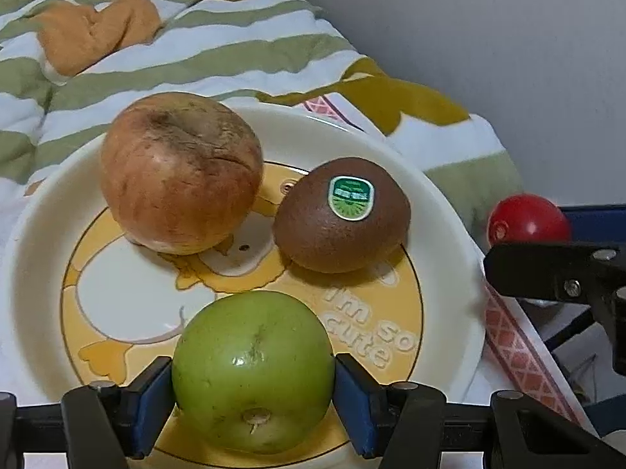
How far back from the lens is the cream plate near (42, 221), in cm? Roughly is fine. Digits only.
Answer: 20
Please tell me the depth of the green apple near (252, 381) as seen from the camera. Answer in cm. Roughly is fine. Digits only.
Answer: 13
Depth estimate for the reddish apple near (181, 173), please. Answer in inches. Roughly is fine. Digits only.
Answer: 7
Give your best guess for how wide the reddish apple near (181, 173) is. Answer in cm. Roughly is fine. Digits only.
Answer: 7
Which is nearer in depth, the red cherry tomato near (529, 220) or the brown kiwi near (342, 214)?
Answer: red cherry tomato
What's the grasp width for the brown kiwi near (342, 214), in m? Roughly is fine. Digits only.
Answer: 0.06
